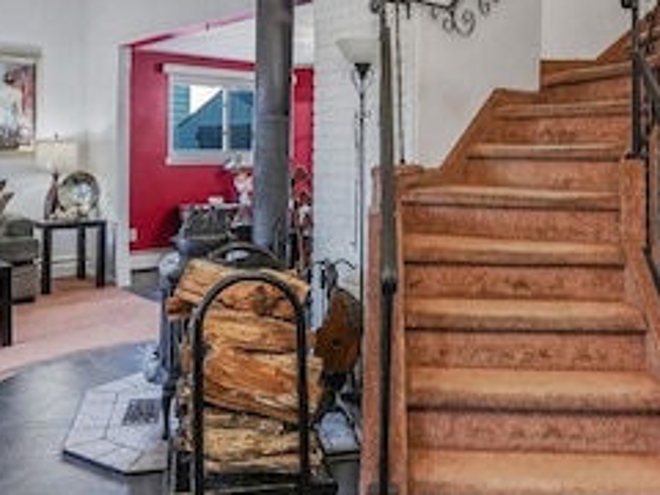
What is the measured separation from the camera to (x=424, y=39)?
3726 millimetres

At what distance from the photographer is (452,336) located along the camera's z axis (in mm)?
2796

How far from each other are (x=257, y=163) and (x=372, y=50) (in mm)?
840

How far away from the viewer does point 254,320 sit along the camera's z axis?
262 cm

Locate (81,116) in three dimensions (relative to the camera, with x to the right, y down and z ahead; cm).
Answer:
(-249, -135, 722)

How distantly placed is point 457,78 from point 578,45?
926mm

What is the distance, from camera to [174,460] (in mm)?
2644

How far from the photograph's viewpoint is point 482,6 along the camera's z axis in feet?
12.8

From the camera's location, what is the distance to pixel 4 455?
10.5 ft

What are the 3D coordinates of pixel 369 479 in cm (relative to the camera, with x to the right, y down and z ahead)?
(13, 68, 227)

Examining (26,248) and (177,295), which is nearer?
(177,295)

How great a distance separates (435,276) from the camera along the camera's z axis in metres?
3.02

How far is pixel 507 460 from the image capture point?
2472mm

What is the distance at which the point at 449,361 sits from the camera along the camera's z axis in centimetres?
278

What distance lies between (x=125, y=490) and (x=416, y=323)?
126 centimetres

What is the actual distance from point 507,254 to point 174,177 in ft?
19.0

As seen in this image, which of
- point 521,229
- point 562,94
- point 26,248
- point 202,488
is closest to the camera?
point 202,488

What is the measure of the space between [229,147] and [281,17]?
5267 mm

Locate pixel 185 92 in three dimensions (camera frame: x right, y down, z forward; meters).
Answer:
(-1.66, -1.83, 8.23)

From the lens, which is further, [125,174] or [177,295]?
[125,174]

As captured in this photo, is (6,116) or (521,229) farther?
(6,116)

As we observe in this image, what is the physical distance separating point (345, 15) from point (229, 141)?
483cm

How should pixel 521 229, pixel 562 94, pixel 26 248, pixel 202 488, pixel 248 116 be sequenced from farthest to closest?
pixel 248 116
pixel 26 248
pixel 562 94
pixel 521 229
pixel 202 488
